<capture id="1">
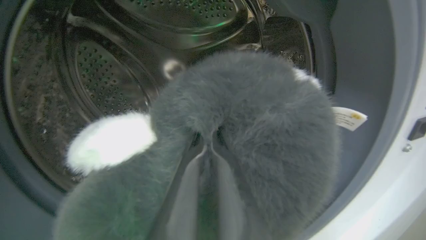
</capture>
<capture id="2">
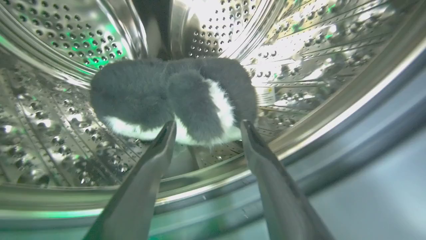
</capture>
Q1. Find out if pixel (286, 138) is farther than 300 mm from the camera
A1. No.

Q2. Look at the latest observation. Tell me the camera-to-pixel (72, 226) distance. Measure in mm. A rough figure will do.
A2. 93

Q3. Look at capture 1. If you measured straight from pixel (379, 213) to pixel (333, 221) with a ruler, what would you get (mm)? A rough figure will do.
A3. 60

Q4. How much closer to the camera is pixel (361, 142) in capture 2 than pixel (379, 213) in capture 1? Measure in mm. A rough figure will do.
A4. 75

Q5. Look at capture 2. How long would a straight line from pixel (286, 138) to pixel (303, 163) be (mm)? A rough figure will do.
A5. 24

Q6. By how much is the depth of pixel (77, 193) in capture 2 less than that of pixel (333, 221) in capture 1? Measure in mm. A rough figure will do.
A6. 75

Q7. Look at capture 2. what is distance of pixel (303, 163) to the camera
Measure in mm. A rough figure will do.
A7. 118

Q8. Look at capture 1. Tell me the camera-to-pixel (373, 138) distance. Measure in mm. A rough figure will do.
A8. 131

